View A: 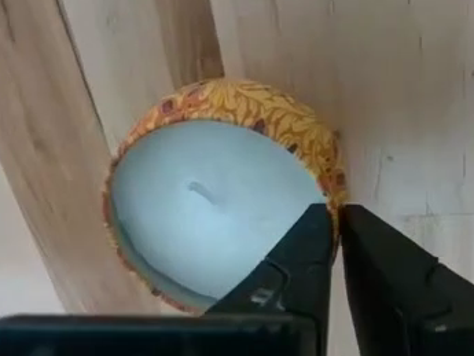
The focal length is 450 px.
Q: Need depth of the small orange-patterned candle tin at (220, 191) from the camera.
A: About 12.2 centimetres
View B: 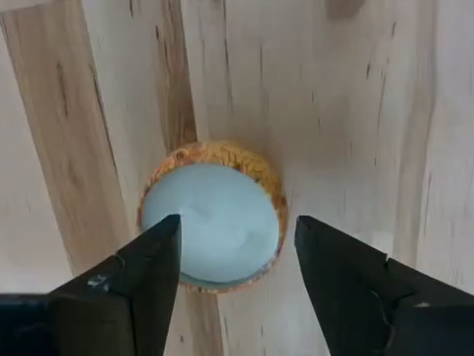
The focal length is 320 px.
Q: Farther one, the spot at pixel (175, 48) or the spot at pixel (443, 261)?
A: The spot at pixel (443, 261)
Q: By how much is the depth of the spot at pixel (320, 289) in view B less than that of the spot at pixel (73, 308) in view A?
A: 10.6 centimetres
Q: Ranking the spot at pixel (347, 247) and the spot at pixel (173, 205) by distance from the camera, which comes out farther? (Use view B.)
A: The spot at pixel (173, 205)
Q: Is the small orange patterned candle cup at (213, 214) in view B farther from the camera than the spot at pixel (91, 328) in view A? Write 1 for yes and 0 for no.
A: 1
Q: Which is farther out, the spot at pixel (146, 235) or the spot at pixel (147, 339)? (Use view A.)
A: The spot at pixel (146, 235)
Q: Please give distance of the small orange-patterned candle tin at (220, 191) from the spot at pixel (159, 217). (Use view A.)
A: About 1.9 centimetres
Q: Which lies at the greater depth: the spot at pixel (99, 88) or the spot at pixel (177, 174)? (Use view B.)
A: The spot at pixel (99, 88)
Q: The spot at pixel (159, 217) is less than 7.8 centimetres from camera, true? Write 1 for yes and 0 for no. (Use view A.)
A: 0
